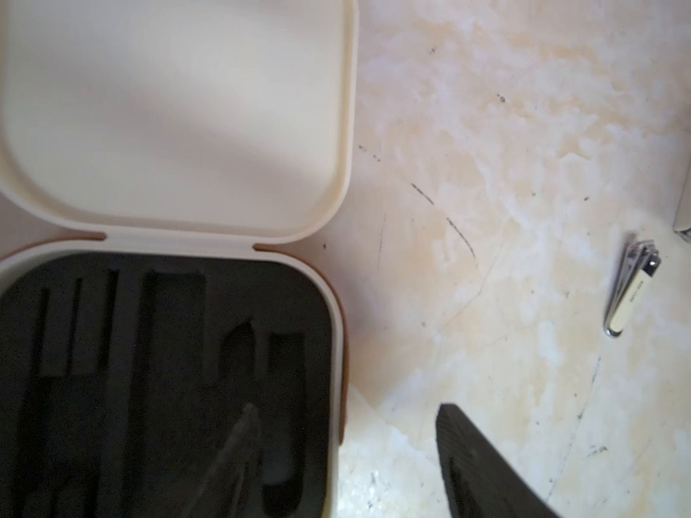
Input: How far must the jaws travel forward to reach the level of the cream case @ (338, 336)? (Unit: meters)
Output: 0.023 m.
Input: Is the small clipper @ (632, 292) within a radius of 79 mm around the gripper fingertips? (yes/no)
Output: No.
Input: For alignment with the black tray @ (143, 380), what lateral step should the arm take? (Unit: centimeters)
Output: 6.5 cm to the left.
